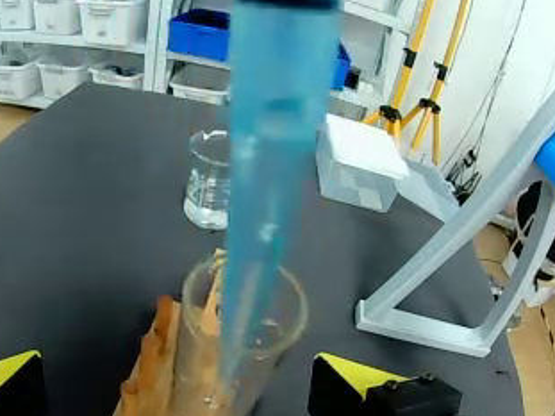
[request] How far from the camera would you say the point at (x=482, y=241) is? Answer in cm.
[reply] 213.2 cm
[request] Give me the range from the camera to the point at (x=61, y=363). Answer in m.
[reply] 0.221 m
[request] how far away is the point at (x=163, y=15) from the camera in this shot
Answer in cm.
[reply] 156.1 cm
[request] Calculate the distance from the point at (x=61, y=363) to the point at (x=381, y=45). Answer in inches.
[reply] 89.4 in
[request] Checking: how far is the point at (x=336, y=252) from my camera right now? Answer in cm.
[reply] 40.7 cm
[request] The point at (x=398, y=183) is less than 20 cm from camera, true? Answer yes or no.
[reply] No
